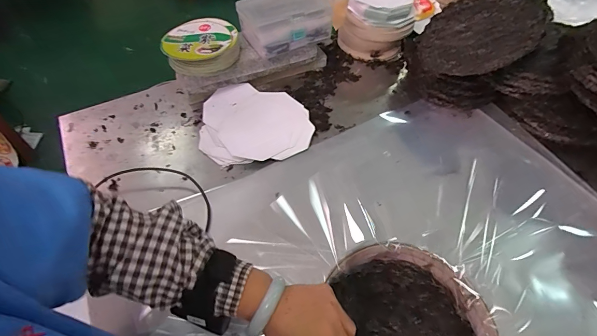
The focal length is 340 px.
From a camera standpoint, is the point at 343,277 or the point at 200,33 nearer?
the point at 343,277

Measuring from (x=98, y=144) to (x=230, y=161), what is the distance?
26.7 centimetres

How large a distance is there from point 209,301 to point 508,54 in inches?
23.29

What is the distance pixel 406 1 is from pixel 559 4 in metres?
0.410

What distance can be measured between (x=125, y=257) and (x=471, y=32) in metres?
0.652

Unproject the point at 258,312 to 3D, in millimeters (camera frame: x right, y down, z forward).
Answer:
(-43, 155, 360)

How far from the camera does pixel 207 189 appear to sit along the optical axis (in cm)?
60.3

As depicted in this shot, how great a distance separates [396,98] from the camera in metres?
0.739

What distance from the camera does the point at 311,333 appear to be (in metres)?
0.341

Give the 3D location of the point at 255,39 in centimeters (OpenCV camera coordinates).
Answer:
(-8.5, -25.5, 66.8)

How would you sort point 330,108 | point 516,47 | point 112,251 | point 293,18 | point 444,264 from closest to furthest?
point 112,251, point 444,264, point 516,47, point 293,18, point 330,108

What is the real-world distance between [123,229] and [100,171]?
329mm

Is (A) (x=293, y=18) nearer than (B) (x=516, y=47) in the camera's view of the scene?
No

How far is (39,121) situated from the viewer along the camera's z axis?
1.372 metres

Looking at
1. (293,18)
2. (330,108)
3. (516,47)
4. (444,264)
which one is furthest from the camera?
(330,108)

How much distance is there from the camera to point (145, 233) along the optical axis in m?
0.345

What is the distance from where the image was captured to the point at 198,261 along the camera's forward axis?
0.355 metres

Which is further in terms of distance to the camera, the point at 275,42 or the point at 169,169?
the point at 275,42

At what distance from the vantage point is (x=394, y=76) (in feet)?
2.635

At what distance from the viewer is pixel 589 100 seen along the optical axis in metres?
0.546

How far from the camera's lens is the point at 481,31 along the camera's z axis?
604 millimetres

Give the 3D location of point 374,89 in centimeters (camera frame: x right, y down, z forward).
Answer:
(17.2, -17.8, 76.1)

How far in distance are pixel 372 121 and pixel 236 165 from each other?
29.1 cm
